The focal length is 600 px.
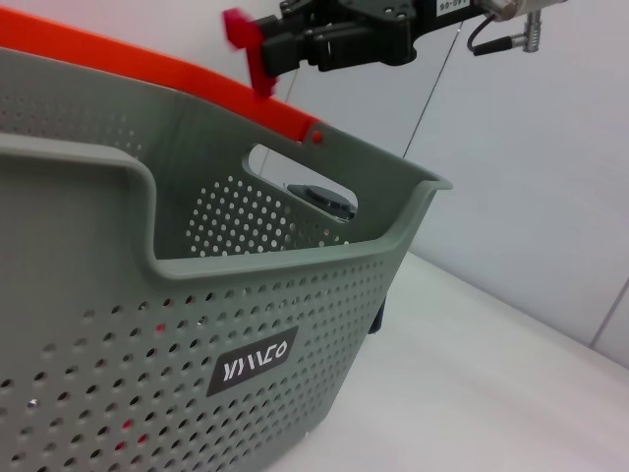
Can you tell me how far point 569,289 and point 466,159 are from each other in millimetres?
242

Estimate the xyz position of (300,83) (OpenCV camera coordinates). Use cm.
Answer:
(-1.5, -27.6, 105.4)

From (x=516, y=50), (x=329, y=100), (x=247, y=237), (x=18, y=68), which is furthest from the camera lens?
(x=329, y=100)

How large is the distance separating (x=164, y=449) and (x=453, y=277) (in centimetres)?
74.1

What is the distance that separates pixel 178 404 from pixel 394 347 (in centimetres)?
38.7

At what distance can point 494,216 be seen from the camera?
91.0cm

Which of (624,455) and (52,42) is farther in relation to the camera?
(624,455)

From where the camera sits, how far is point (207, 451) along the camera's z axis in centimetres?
27.4

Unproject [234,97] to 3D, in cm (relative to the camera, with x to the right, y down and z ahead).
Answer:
(-6.0, -11.5, 48.6)

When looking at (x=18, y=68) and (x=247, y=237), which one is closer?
(x=18, y=68)

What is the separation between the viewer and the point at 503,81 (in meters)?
0.883

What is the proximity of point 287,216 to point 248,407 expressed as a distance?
0.690 ft

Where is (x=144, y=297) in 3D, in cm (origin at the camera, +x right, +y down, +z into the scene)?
(-5.3, 1.9, 19.5)

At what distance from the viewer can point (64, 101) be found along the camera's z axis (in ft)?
1.356

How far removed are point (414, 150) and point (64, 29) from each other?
0.660 m

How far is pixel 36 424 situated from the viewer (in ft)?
0.618

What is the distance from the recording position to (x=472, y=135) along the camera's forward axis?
3.003 ft

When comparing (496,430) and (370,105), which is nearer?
(496,430)

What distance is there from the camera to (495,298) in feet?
2.992

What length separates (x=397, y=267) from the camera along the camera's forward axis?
382 millimetres

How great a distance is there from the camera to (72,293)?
173mm

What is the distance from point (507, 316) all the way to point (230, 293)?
2.278 ft

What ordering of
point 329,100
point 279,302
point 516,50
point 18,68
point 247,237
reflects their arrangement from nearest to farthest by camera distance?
point 279,302, point 18,68, point 247,237, point 516,50, point 329,100
